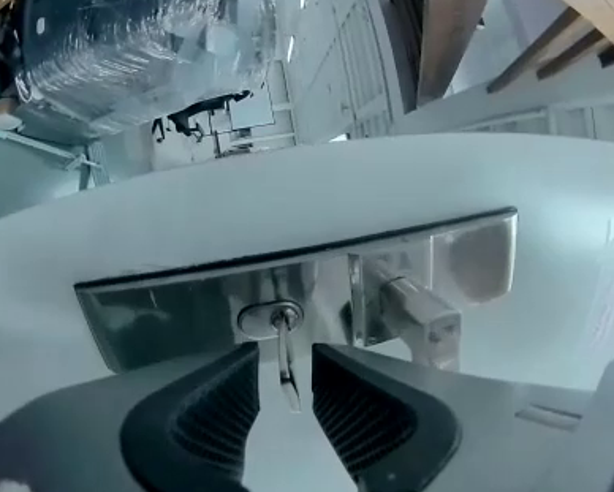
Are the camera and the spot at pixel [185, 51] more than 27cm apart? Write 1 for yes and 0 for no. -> 1
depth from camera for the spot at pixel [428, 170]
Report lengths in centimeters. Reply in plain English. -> Measured from the camera, the spot at pixel [428, 170] is 15.4cm away.
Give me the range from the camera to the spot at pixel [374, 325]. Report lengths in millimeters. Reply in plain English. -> Measured from the camera, the spot at pixel [374, 325] is 160mm away.
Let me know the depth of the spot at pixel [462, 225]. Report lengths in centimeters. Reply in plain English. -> Looking through the camera, the spot at pixel [462, 225] is about 15.9cm away.
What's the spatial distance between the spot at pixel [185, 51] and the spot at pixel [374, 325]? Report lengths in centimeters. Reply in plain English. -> The distance of the spot at pixel [185, 51] from the spot at pixel [374, 325] is about 79.1cm.
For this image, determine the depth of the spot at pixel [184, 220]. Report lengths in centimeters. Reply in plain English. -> The distance between the lens and the spot at pixel [184, 220] is 13.4cm.
